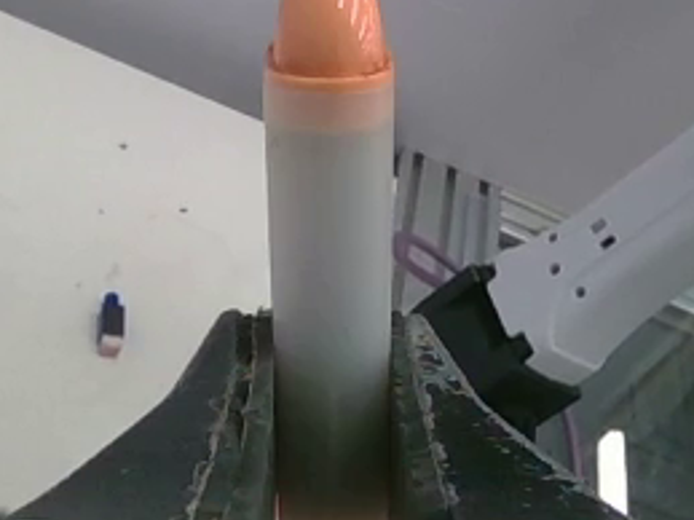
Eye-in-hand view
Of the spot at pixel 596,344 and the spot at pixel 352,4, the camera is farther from the spot at pixel 596,344.
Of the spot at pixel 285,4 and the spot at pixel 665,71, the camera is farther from the spot at pixel 665,71.
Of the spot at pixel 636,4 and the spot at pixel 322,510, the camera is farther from the spot at pixel 636,4.
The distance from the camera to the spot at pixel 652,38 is 76.2cm.
